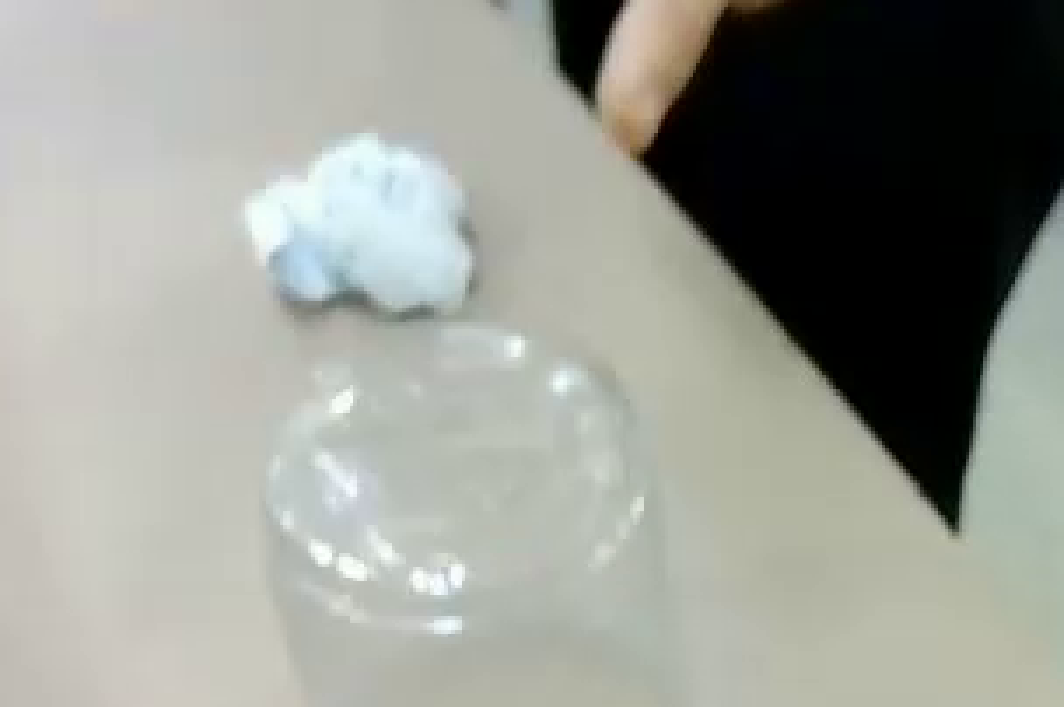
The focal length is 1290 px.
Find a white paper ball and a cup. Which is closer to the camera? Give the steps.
White paper ball: at (365, 215), depth ≈ 34.0 cm
Cup: at (481, 649), depth ≈ 17.2 cm
Comparison: 17.2 < 34.0
Answer: cup
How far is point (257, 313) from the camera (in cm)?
36.0
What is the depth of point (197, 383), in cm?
34.2
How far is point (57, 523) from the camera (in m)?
0.31
